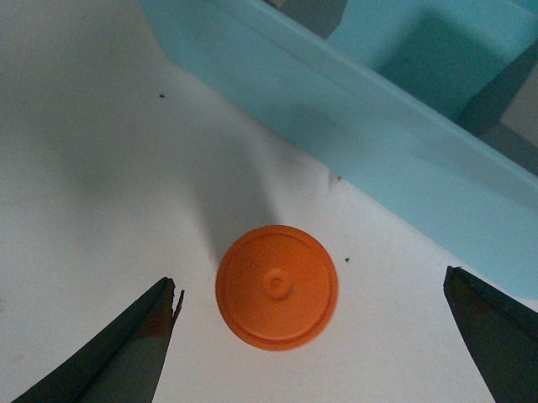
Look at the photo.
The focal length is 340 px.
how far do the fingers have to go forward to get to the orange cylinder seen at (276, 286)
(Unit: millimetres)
16 mm
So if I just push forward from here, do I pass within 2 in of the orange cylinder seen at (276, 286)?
Yep
